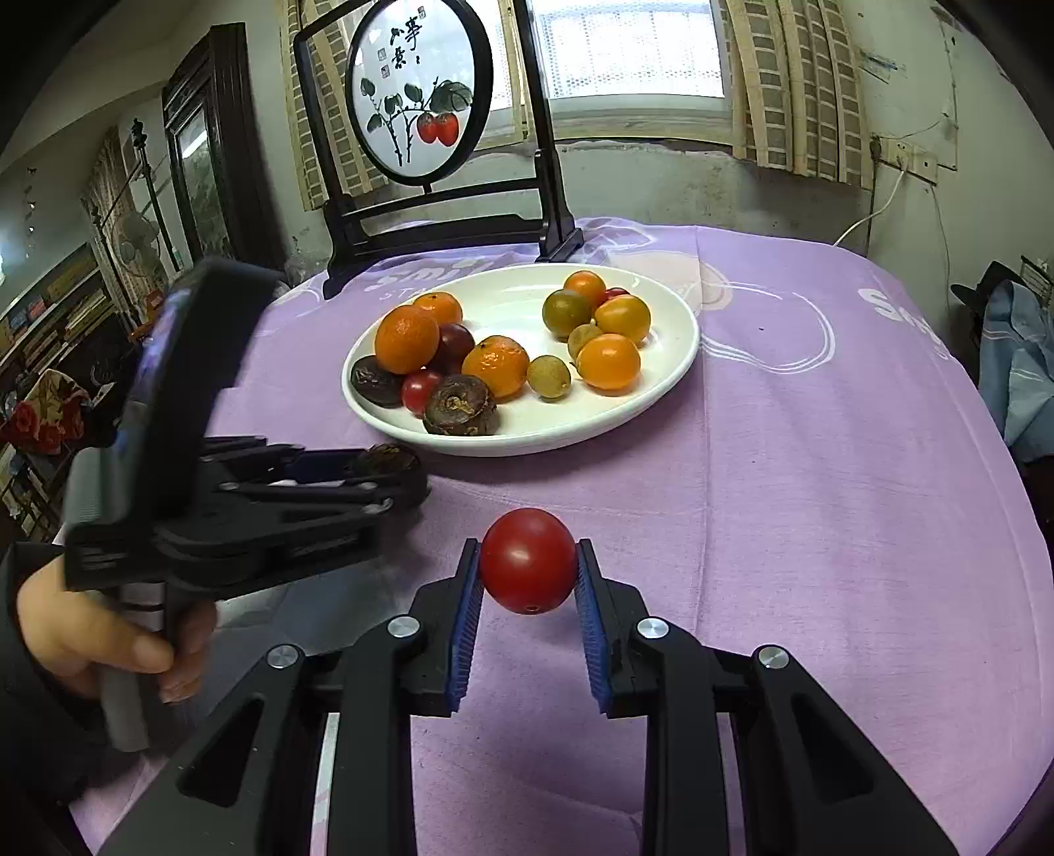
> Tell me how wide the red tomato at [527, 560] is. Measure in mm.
Approx. 26 millimetres.
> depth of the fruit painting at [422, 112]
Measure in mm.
Approx. 355 millimetres.
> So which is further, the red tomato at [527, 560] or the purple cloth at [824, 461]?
The purple cloth.
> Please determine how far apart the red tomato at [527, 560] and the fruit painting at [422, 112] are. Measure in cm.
Approx. 52.2 centimetres.
